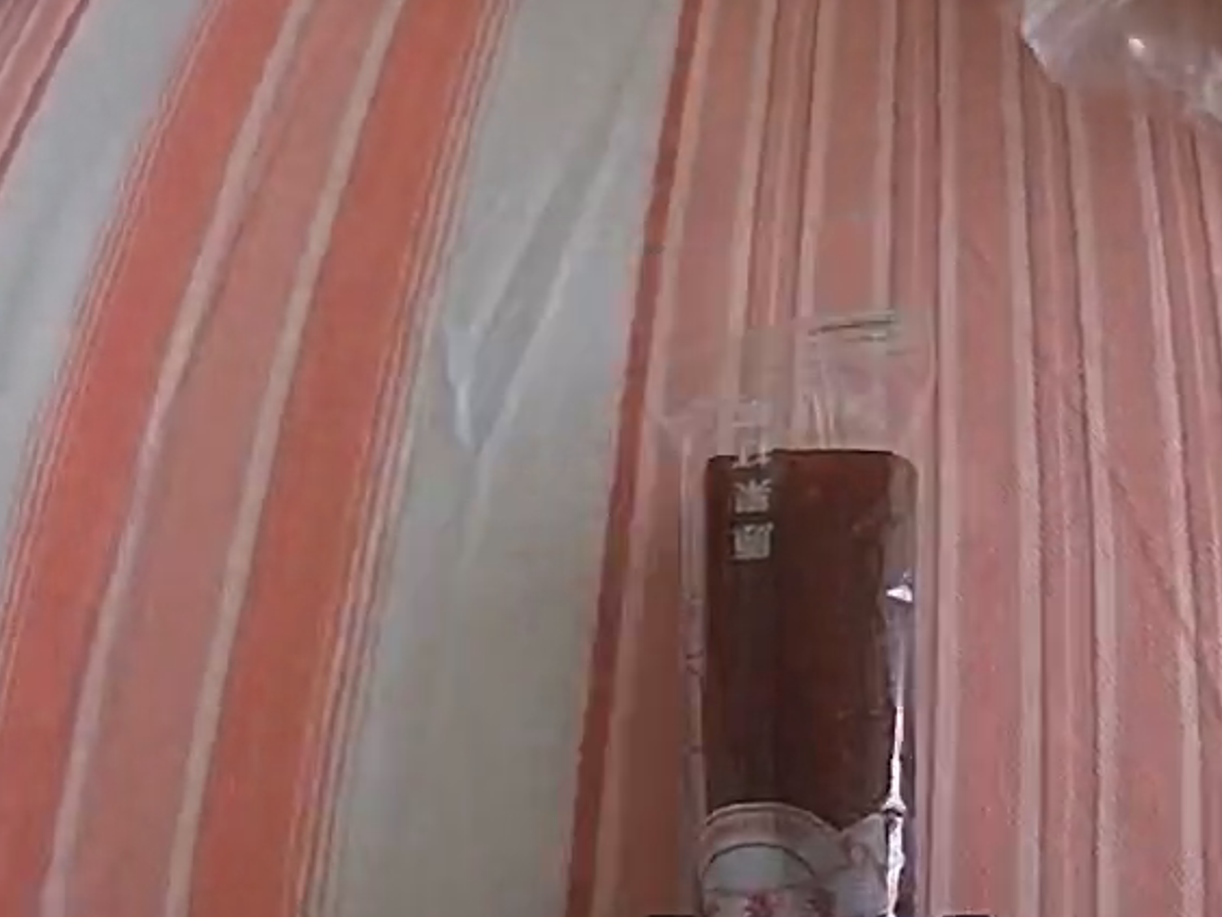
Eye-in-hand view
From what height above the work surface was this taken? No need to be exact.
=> It's 0.13 m up.
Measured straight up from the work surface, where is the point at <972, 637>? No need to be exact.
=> Its height is 0.00 m.
